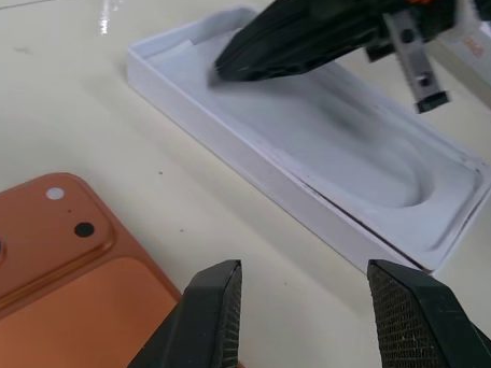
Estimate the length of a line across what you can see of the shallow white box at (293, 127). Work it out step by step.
Actual span ≈ 18.2 cm
Endpoints: (157, 35), (458, 240)
Span in pixels = sqrt((458 - 157)^2 + (240 - 35)^2) = 364 px
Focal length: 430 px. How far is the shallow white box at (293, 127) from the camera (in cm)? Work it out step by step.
Distance from the camera = focal length * actual span / span in pixels = 430 * 18.2 / 364 = 21.5 cm
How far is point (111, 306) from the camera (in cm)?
14.4
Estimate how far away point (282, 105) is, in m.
0.235
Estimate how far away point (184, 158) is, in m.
0.203
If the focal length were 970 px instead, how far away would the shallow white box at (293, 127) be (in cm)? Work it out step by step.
Distance from the camera = focal length * actual span / span in pixels = 970 * 18.2 / 364 = 48.5 cm
